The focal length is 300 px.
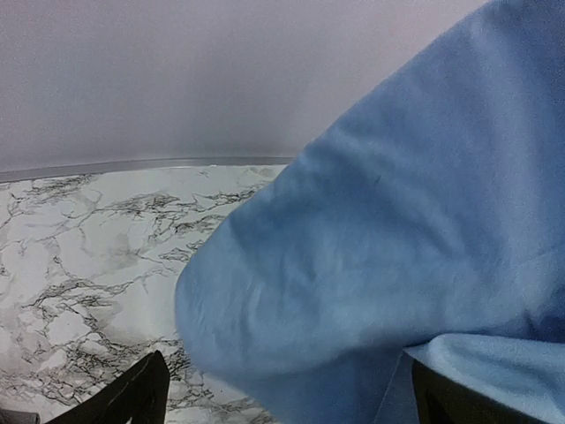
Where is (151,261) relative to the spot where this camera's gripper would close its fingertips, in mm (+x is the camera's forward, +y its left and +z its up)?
(268, 180, -3)

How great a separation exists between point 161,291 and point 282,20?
38.5 centimetres

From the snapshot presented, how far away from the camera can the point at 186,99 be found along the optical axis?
397 millimetres

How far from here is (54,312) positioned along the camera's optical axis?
0.27m

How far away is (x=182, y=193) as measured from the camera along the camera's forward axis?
17.23 inches

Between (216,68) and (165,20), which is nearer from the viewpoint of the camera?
(165,20)

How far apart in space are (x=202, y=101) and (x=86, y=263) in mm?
283

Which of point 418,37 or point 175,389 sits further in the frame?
point 418,37

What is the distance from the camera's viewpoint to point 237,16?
31.5 centimetres

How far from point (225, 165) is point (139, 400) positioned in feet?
1.49

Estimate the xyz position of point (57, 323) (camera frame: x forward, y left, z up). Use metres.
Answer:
(0.269, 0.277, -0.127)

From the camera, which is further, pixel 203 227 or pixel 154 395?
pixel 203 227

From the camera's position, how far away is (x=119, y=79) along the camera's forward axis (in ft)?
1.08

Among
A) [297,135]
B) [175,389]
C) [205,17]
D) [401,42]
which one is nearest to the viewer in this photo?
[175,389]

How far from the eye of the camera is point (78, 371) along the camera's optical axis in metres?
0.25

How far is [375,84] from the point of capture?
1.568ft

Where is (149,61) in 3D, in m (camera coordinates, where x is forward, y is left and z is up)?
(0.327, 0.182, 0.206)

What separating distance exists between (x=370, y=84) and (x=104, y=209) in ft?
1.57

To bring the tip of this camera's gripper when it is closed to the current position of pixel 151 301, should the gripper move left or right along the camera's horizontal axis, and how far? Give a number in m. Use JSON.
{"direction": "left", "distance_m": 0.169}

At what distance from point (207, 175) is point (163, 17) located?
0.846 ft

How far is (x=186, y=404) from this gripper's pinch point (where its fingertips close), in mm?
264

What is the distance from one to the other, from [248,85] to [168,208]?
218 mm

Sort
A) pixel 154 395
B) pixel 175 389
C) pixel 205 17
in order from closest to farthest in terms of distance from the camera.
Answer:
pixel 154 395
pixel 175 389
pixel 205 17

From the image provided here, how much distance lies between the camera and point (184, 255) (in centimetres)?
38.1

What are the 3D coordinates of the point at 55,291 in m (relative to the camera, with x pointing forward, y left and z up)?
(0.288, 0.293, -0.093)

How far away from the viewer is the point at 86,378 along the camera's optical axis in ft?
0.82

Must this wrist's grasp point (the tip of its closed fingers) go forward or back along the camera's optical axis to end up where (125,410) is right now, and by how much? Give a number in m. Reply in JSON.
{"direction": "back", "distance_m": 0.029}
